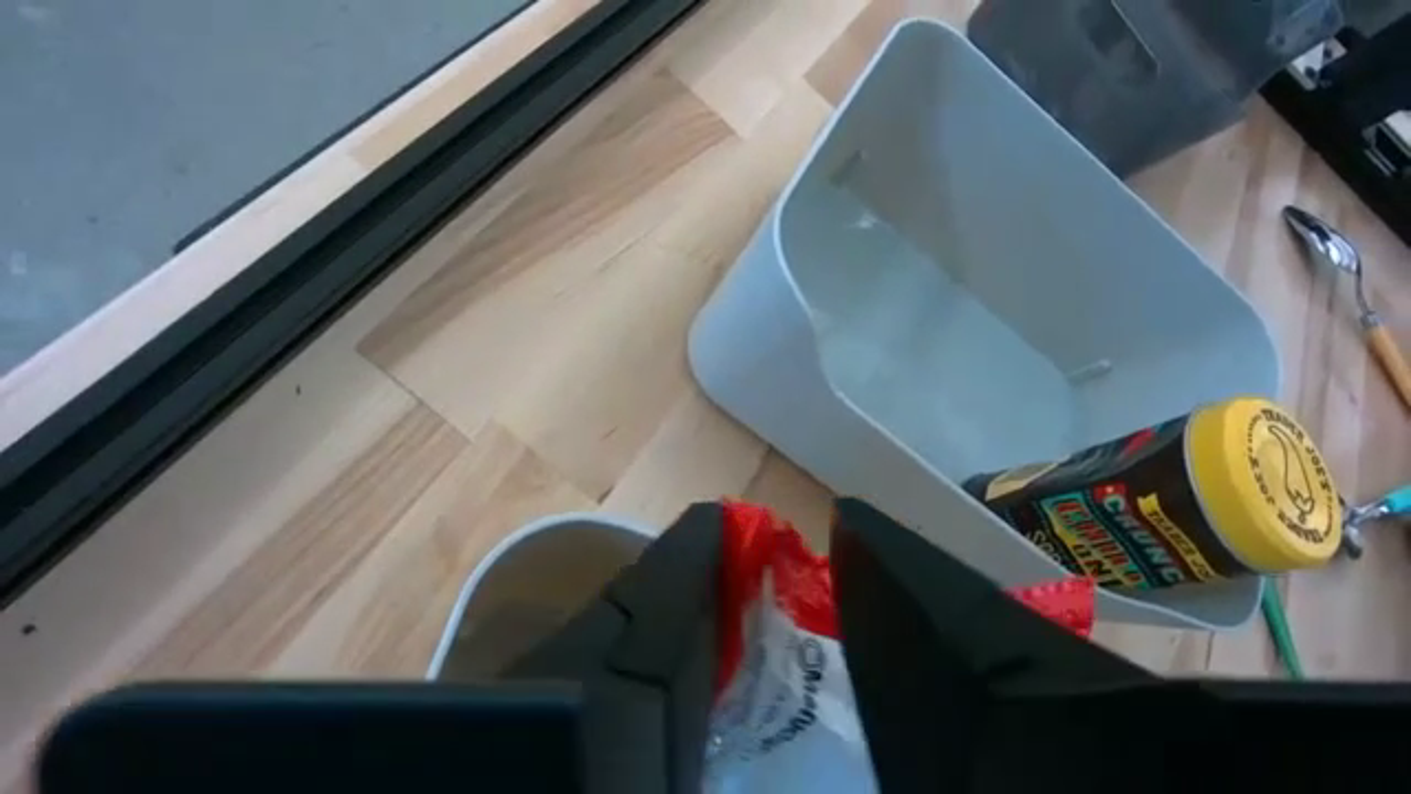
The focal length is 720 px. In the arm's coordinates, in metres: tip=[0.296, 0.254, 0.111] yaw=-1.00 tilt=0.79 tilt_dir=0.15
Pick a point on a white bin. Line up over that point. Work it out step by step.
White bin: at (962, 318)
Where the gripper would land: (589, 598)
Gap right in the image ≈ 0.159 m
Gap up in the image ≈ 0.126 m
Image right, in the arm's axes = (cos(yaw), sin(yaw)) = (cos(-1.00), sin(-1.00)) = (0.540, -0.841)
Image up, in the arm's axes = (-sin(yaw), cos(yaw)) = (0.841, 0.540)
Move = gap right × image right + gap up × image up = 0.159 × (0.540, -0.841) + 0.126 × (0.841, 0.540) = (0.192, -0.066) m
New position = tip + move = (0.296, 0.254) + (0.192, -0.066) = (0.488, 0.188) m
Length of the move = √(0.192² + (-0.066)²) = 0.203 m
Lined up already (within 0.02 m)? 0.203 ≥ 0.02, so no
